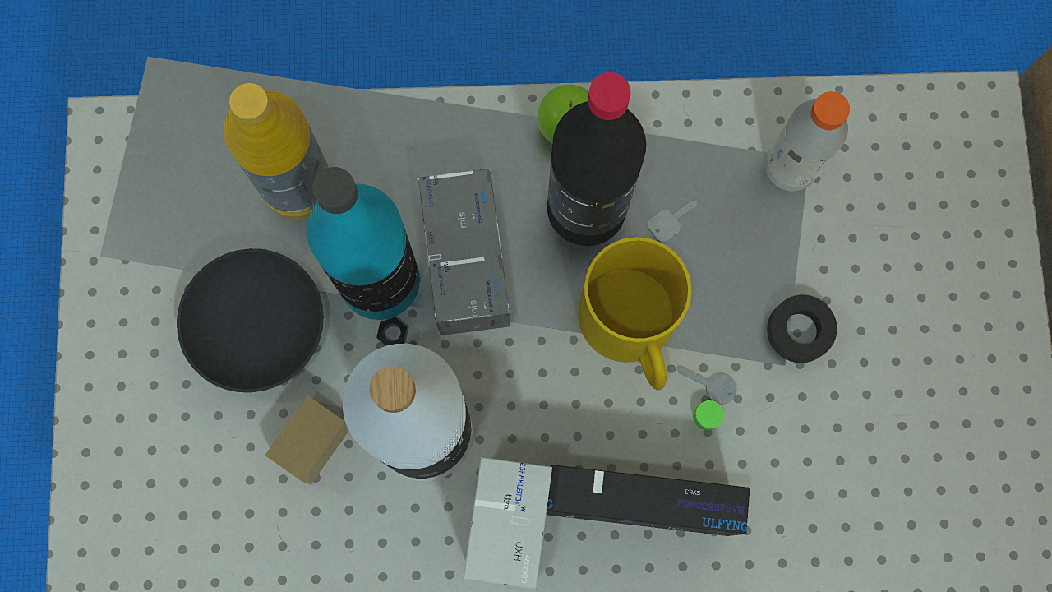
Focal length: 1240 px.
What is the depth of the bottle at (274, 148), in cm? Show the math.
Real size ≈ 6.6 cm
Edge pixels: (240, 166), (311, 131)
Size in the image = √((311 - 240)² + (166 - 131)²) = 79 px
Depth = focal length · real size / size in the image = 1240 · 6.6 / 79 = 103.6 cm
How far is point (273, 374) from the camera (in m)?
1.136
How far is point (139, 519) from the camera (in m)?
1.123
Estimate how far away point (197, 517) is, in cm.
112.3
